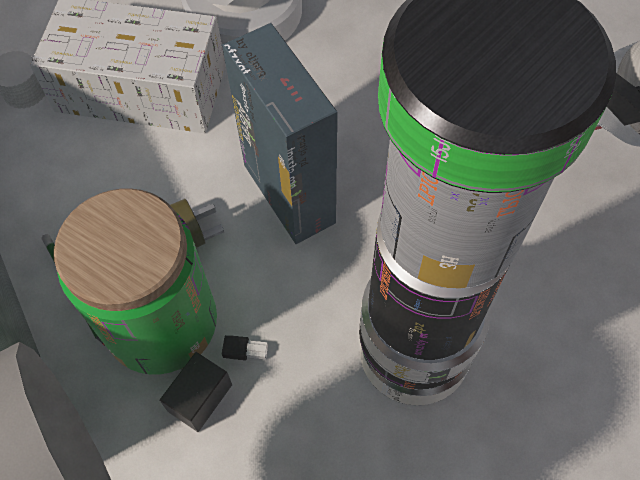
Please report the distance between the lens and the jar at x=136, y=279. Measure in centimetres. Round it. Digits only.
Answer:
48
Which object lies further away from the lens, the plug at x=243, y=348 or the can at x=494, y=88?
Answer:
plug
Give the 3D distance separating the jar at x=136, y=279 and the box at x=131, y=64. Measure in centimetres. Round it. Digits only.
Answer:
25
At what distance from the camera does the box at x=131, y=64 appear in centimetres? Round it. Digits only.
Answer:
65
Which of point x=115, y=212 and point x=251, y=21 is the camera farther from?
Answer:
point x=251, y=21
